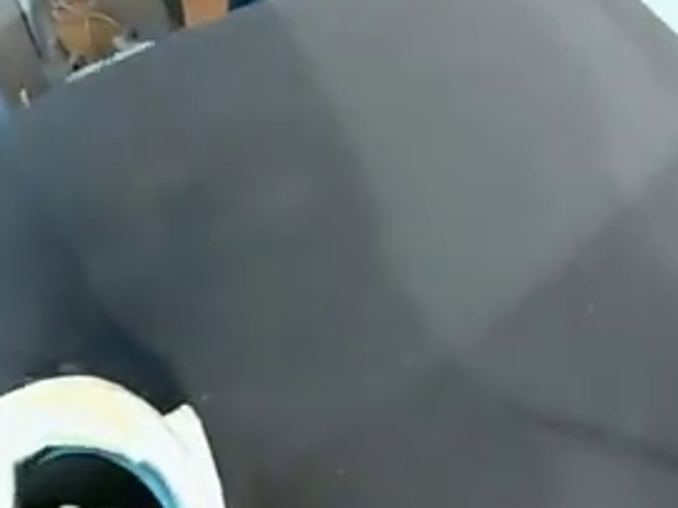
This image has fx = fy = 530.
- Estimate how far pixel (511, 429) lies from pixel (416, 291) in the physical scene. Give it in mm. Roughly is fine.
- 91 millimetres
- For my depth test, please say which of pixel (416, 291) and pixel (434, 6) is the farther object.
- pixel (434, 6)
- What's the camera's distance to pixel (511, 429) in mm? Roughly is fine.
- 266 millimetres
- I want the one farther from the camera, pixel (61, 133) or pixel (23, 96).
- pixel (23, 96)
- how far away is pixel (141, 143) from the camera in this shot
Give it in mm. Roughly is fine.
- 311 millimetres
